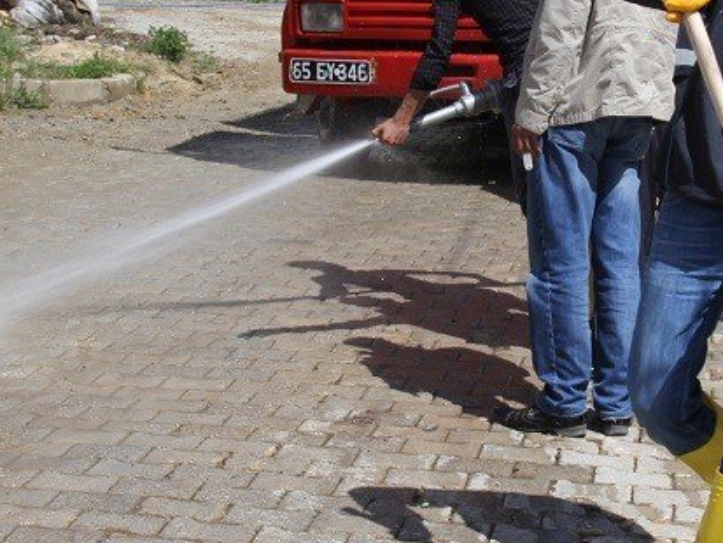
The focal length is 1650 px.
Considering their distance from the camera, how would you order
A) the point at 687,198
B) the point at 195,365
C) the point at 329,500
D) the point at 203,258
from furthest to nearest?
the point at 203,258, the point at 195,365, the point at 329,500, the point at 687,198

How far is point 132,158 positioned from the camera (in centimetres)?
1161

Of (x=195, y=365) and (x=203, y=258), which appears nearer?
(x=195, y=365)

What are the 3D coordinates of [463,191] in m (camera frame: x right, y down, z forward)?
(0.64, -0.50, 10.45)

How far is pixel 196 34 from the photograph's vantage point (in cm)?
1878

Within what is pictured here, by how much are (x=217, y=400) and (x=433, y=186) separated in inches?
195

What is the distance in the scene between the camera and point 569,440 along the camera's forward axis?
5631 millimetres

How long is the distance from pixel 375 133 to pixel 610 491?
2121 mm

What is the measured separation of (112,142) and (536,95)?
7.24 m

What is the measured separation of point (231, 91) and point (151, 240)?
22.5 feet

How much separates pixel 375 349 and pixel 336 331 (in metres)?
0.31

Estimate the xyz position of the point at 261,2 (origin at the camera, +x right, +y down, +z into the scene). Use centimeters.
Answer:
(-144, -387, 2383)

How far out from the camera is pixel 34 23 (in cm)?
1685

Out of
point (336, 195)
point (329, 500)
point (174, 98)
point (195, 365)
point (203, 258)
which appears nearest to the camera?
point (329, 500)

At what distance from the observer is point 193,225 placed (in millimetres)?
9243

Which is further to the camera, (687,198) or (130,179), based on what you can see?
(130,179)

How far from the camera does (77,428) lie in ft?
18.2

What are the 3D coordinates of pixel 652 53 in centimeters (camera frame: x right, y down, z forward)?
(95, -71, 535)

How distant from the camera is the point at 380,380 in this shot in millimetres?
6254

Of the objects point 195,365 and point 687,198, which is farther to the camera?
point 195,365

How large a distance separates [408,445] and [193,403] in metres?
0.83

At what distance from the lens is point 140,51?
16.2 metres

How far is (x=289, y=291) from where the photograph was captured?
302 inches
